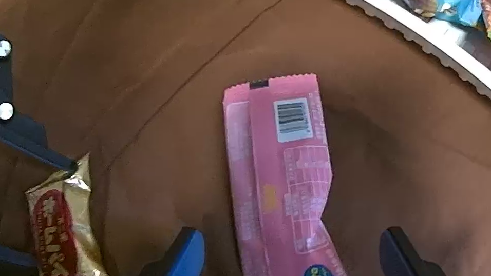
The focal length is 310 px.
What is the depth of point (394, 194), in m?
0.14
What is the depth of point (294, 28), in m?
0.18
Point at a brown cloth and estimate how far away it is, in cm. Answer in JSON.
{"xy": [197, 11], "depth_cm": 19.2}
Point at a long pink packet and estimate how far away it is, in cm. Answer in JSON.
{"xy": [283, 199], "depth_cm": 12.7}
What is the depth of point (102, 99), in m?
0.16
